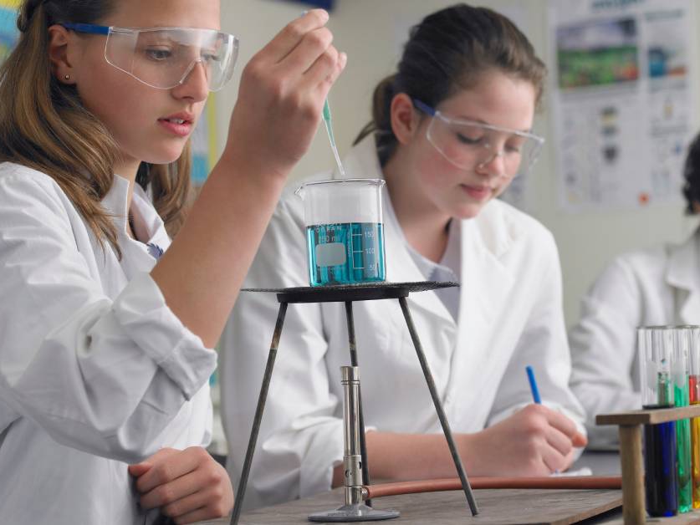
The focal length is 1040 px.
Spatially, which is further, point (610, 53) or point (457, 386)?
point (610, 53)

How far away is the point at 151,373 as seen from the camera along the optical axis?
1.00 metres

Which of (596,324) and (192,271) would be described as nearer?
(192,271)

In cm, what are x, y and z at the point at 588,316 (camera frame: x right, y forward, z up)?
(75, 321, -17)

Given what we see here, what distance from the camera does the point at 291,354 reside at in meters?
1.85

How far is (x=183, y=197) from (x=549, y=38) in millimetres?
2804

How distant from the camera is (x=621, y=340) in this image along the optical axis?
3144mm

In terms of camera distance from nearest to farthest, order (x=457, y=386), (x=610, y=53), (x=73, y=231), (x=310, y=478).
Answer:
(x=73, y=231) → (x=310, y=478) → (x=457, y=386) → (x=610, y=53)

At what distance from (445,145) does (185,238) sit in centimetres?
106

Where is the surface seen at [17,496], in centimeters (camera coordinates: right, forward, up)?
(-38, 121, -27)

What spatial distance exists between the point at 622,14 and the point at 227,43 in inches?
121

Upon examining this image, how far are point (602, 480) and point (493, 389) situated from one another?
0.91 m

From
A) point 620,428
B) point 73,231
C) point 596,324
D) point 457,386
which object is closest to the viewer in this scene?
point 620,428

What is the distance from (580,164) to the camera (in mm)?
4119

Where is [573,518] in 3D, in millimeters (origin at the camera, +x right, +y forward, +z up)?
(231, 1060, -265)

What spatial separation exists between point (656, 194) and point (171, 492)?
310 cm

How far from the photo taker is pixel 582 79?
4130 mm

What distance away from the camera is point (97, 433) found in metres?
1.00

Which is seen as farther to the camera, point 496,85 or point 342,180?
point 496,85

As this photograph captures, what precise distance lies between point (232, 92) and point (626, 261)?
5.31 feet

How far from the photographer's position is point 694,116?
393 centimetres

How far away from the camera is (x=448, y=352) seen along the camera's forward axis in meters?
2.03

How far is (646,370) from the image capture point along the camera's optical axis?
1118 mm
